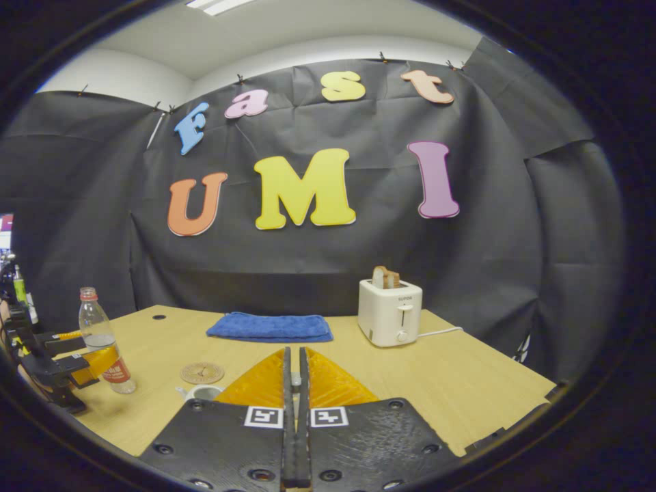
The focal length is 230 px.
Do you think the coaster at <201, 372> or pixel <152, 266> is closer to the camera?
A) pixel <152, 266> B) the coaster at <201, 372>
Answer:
B)
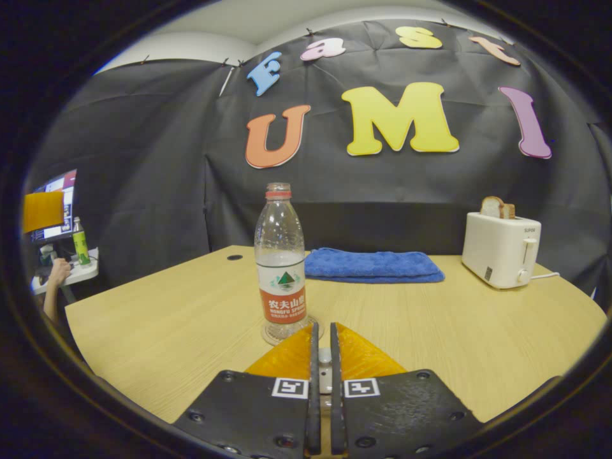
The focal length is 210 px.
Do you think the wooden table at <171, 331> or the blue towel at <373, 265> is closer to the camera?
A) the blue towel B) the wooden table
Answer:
B)
